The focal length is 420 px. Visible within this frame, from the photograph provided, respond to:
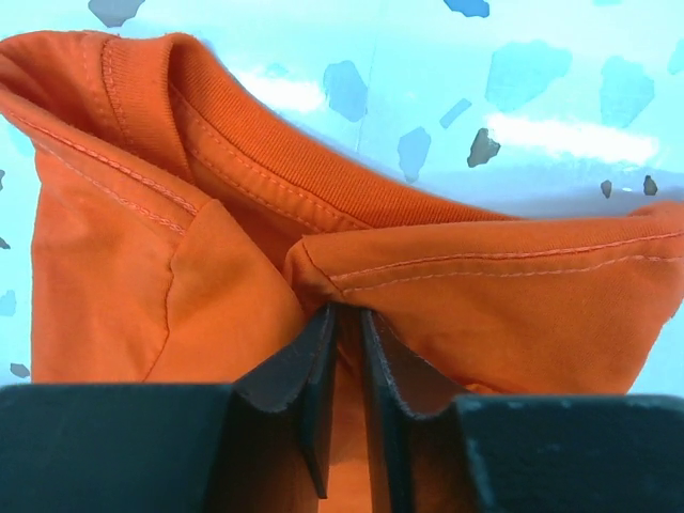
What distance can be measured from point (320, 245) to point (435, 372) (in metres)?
0.06

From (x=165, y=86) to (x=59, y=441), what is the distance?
0.407 ft

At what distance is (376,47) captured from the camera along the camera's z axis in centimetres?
12.6

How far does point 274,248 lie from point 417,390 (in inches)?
3.28

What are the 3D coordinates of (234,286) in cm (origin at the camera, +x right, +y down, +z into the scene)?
(-3.8, 0.8, 13.9)

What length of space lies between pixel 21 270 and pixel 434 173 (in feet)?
0.57

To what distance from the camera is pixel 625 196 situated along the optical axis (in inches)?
4.96

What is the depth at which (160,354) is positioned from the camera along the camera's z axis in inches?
6.19

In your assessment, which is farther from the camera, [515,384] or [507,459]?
[515,384]

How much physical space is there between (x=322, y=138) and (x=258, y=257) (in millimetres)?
44

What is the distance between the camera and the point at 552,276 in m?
0.12

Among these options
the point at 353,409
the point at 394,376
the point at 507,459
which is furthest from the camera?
the point at 353,409

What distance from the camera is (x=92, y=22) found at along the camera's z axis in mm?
139

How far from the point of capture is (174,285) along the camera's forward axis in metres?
0.14

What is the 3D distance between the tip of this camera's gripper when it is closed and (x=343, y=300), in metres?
0.01

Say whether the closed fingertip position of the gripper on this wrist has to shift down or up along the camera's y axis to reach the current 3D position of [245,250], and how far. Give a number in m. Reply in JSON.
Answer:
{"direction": "up", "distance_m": 0.022}

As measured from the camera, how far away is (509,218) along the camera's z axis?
13.2cm

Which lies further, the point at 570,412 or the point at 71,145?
the point at 71,145

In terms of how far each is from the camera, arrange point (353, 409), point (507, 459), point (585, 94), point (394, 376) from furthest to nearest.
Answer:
point (353, 409)
point (585, 94)
point (394, 376)
point (507, 459)

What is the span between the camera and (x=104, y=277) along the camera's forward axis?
0.15m

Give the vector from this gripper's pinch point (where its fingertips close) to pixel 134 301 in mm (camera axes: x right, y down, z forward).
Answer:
(-78, -4, 5)

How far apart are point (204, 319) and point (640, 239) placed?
0.14 metres

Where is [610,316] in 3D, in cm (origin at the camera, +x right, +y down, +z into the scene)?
(7.7, 1.6, 12.4)

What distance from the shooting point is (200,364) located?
0.487 feet

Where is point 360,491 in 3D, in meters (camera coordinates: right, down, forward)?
(0.004, 0.088, 0.162)

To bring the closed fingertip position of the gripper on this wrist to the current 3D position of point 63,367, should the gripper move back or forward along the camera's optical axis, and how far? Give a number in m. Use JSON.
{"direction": "forward", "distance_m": 0.020}
